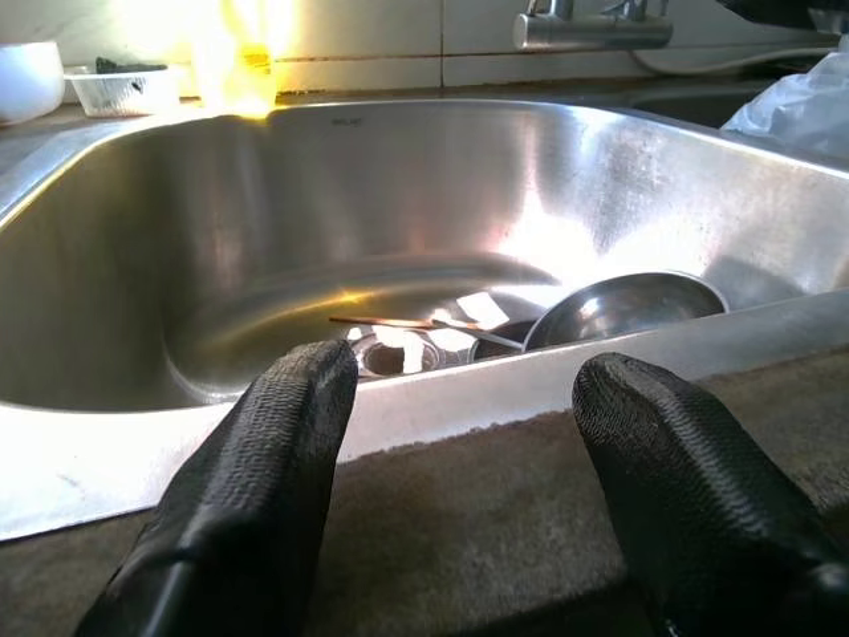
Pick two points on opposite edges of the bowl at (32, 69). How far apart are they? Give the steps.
Actual size ≈ 5.7 cm
Opposite edges: (32, 43), (32, 118)
Size in pixels = 118 − 43 = 75 px
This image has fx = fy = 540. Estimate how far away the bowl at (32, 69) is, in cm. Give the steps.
Distance = focal length × actual size ÷ size in pixels = 540 × 5.7 ÷ 75 = 41.0 cm
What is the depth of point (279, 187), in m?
0.538
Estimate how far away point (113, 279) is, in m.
0.366
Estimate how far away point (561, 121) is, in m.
0.526
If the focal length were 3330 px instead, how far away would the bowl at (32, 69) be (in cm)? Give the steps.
Distance = focal length × actual size ÷ size in pixels = 3330 × 5.7 ÷ 75 = 253.1 cm
